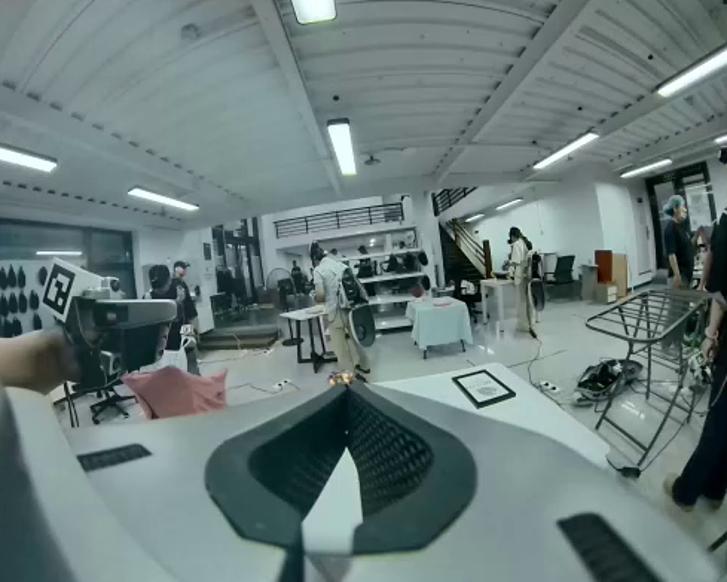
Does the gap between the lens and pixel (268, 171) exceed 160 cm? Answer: Yes.
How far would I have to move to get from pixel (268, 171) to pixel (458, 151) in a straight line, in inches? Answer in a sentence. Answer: Measured point to point, pixel (268, 171) and pixel (458, 151) are 117 in apart.
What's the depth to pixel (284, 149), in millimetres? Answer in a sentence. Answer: The camera is separated from pixel (284, 149) by 2541 mm.
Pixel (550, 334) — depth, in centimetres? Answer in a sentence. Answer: Relative to the camera, pixel (550, 334) sits at a depth of 275 cm.
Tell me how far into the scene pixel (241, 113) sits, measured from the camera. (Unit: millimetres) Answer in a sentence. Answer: The z-distance from the camera to pixel (241, 113) is 1648 mm.
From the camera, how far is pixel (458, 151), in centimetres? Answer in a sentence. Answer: The camera sees pixel (458, 151) at a depth of 292 cm.
